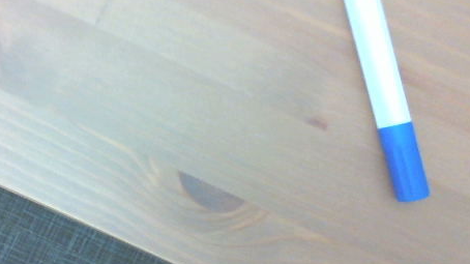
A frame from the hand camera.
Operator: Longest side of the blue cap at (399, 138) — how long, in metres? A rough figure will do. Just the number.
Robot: 0.03
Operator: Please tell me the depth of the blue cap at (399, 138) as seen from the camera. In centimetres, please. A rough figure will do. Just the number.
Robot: 28
